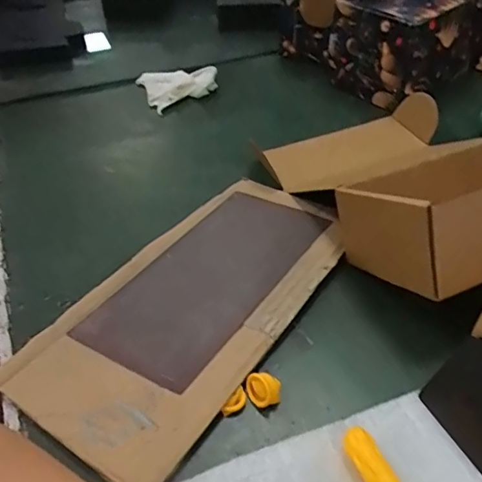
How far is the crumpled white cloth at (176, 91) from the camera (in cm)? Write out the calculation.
Endpoints: (135, 82), (216, 74)
Actual size ≈ 10.4 cm
Size in pixels = √((216 - 135)² + (82 - 74)²) = 81 px
Focal length ≈ 480 px
Depth = focal length × actual size / size in pixels = 480 × 10.4 / 81 = 61.6 cm
